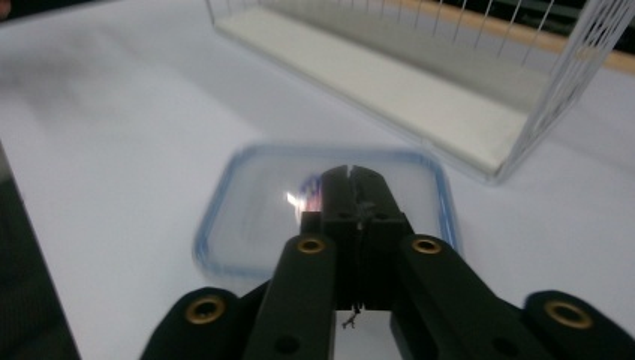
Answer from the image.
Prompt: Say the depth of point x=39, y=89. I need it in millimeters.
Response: 335 mm

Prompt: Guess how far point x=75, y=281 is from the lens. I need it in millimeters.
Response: 190 mm

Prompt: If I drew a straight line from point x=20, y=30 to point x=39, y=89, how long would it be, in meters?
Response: 0.180 m

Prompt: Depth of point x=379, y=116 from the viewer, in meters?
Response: 0.287 m

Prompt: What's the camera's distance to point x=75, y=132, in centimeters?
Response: 28.5 cm

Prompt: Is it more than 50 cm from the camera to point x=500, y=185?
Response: No

